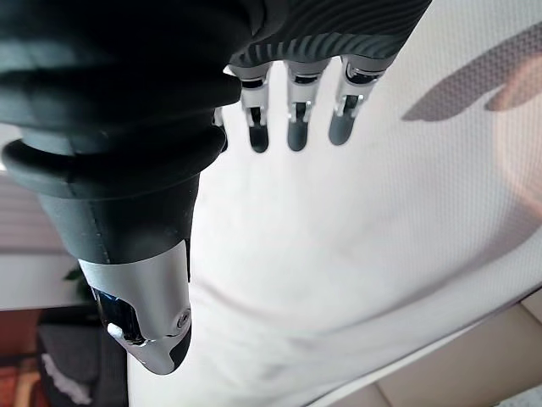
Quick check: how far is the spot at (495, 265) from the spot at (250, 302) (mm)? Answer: 245 mm
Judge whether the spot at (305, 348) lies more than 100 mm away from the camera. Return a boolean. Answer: True
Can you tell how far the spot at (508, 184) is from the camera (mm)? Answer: 181 mm
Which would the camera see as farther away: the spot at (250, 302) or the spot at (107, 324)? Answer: The spot at (250, 302)
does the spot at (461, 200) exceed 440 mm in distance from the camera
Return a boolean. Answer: False
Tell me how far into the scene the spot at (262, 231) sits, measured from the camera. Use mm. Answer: 294 mm
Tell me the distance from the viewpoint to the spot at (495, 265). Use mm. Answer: 223 mm
